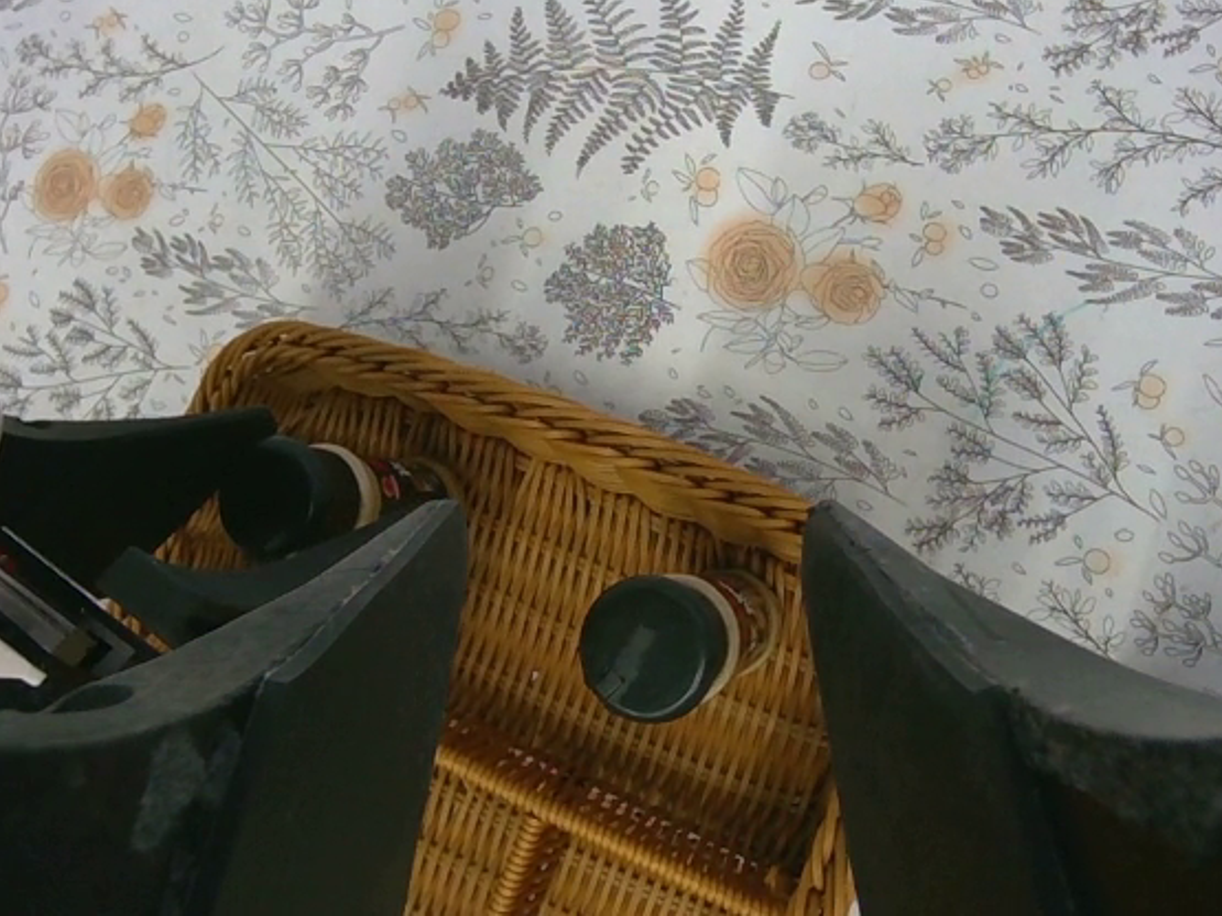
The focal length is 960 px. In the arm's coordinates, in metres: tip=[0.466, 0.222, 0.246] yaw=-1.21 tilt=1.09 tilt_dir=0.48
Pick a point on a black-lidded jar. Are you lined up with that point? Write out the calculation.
Black-lidded jar: pixel (681, 628)
Spot straight below the gripper: (768, 559)
Gap right in the image ≈ -0.015 m
Gap up in the image ≈ -0.022 m
Image right, in the arm's axes = (cos(yaw), sin(yaw)) = (cos(-1.21), sin(-1.21)) = (0.353, -0.936)
Image up, in the arm's axes = (-sin(yaw), cos(yaw)) = (0.936, 0.353)
Move = gap right × image right + gap up × image up = -0.015 × (0.353, -0.936) + (-0.022) × (0.936, 0.353) = (-0.026, 0.006) m
New position = tip + move = (0.466, 0.222) + (-0.026, 0.006) = (0.440, 0.228) m
Distance to move = √((-0.026)² + 0.006²) = 0.027 m
Lined up (within 0.02 m)? 0.027 ≥ 0.02, so no
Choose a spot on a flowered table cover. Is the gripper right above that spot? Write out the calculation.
Flowered table cover: pixel (1018, 212)
Spot straight below the gripper: (768, 559)
Gap right in the image ≈ 0.104 m
Gap up in the image ≈ 0.136 m
Image right, in the arm's axes = (cos(yaw), sin(yaw)) = (cos(-1.21), sin(-1.21)) = (0.353, -0.936)
Image up, in the arm's axes = (-sin(yaw), cos(yaw)) = (0.936, 0.353)
Move = gap right × image right + gap up × image up = 0.104 × (0.353, -0.936) + 0.136 × (0.936, 0.353) = (0.164, -0.049) m
New position = tip + move = (0.466, 0.222) + (0.164, -0.049) = (0.630, 0.173) m
Distance to move = √(0.164² + (-0.049)²) = 0.171 m
Lined up (within 0.02 m)? 0.171 ≥ 0.02, so no
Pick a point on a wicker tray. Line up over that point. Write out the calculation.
Wicker tray: pixel (602, 815)
Spot straight below the gripper: (768, 559)
Gap right in the image ≈ -0.057 m
Gap up in the image ≈ -0.089 m
Image right, in the arm's axes = (cos(yaw), sin(yaw)) = (cos(-1.21), sin(-1.21)) = (0.353, -0.936)
Image up, in the arm's axes = (-sin(yaw), cos(yaw)) = (0.936, 0.353)
Move = gap right × image right + gap up × image up = -0.057 × (0.353, -0.936) + (-0.089) × (0.936, 0.353) = (-0.103, 0.022) m
New position = tip + move = (0.466, 0.222) + (-0.103, 0.022) = (0.363, 0.244) m
Distance to move = √((-0.103)² + 0.022²) = 0.105 m
Lined up before the move (within 0.02 m)? 0.105 ≥ 0.02, so no
